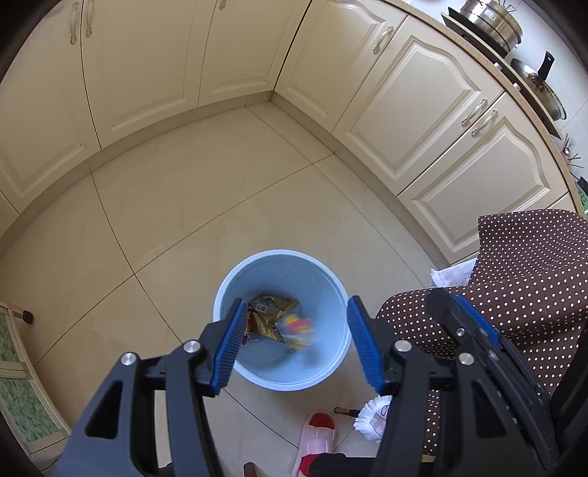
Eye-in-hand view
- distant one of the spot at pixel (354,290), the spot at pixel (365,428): the spot at pixel (354,290)
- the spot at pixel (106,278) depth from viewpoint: 476mm
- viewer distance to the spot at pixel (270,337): 514mm
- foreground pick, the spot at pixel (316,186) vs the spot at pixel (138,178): the spot at pixel (138,178)
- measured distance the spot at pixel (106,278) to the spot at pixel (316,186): 813mm
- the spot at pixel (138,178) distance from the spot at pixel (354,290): 851mm
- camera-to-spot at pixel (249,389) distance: 503mm
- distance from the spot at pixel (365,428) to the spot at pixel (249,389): 336mm
